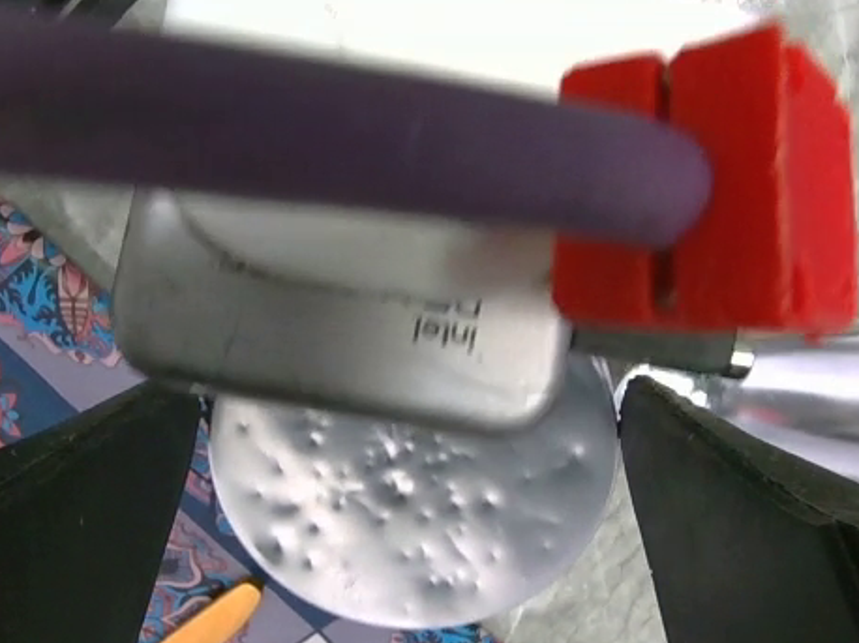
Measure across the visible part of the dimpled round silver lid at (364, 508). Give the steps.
Physical size ≈ 7.9 cm
Edge pixels: (231, 523), (611, 481)
Size in pixels = sqrt((611 - 231)^2 + (523 - 481)^2) = 382 px
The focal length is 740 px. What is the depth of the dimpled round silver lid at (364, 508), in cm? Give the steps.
Depth = focal length * physical size / size in pixels = 740 * 7.9 / 382 = 15.3 cm
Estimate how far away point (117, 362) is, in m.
0.240
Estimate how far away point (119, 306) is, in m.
0.064
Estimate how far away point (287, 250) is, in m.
0.061
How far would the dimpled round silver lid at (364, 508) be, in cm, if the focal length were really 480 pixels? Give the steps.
Depth = focal length * physical size / size in pixels = 480 * 7.9 / 382 = 9.9 cm
